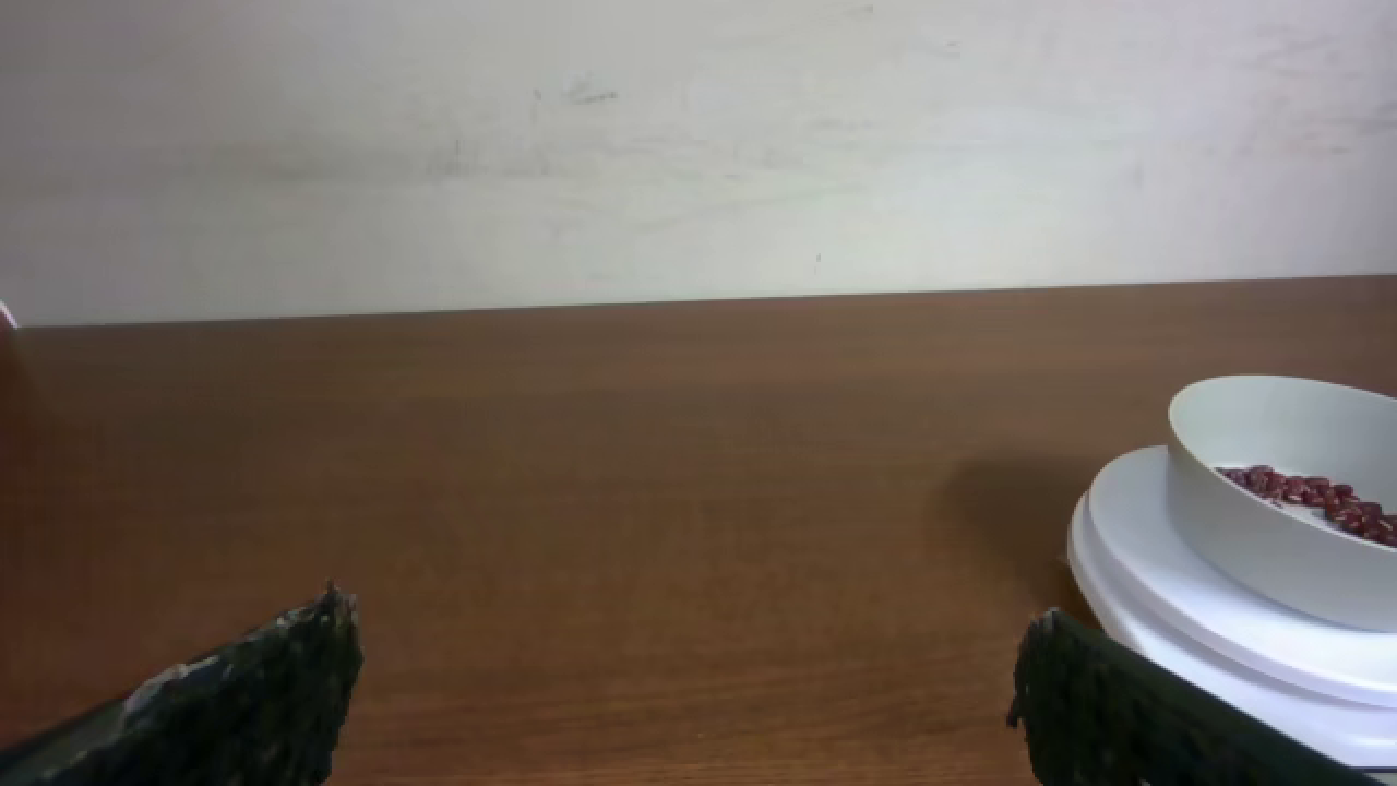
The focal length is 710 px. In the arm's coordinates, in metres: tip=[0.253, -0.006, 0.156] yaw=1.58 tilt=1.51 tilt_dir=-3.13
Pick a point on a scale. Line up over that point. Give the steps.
Scale: pixel (1129, 590)
Where the gripper would land: below the picture
Error right in the picture: about 0.170 m
Error up in the picture: about 0.140 m
Picture right, in the arm's axes = (cos(yaw), sin(yaw)) = (cos(1.58), sin(1.58)) = (-0.009, 1.000)
Picture up, in the arm's axes = (-sin(yaw), cos(yaw)) = (-1.000, -0.009)
Move = error right * picture right + error up * picture up = 0.170 * (-0.009, 1.000) + 0.140 * (-1.000, -0.009) = (-0.142, 0.169) m
Goal = tip + move = (0.253, -0.006) + (-0.142, 0.169) = (0.111, 0.163) m
Length of the move = sqrt((-0.142)^2 + 0.169^2) = 0.221 m
Already lined up (within 0.02 m)? 0.221 >= 0.02, so no
